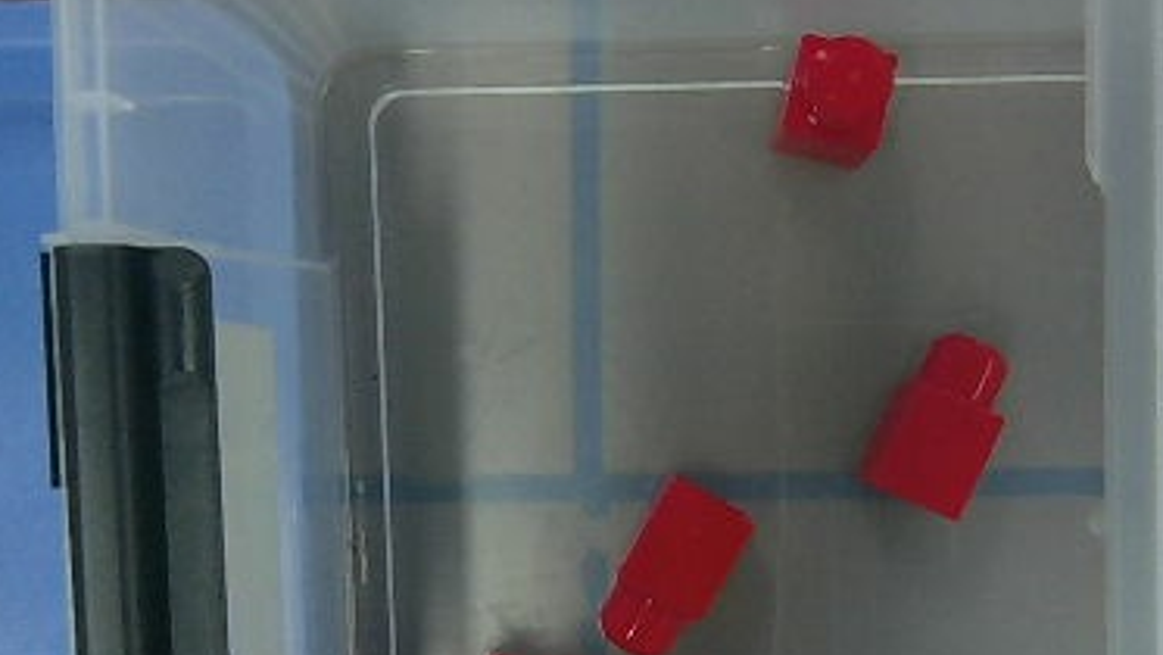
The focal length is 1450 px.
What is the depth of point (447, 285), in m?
0.490
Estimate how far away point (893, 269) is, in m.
0.493
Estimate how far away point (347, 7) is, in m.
0.443
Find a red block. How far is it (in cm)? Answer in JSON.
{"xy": [693, 538], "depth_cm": 46.1}
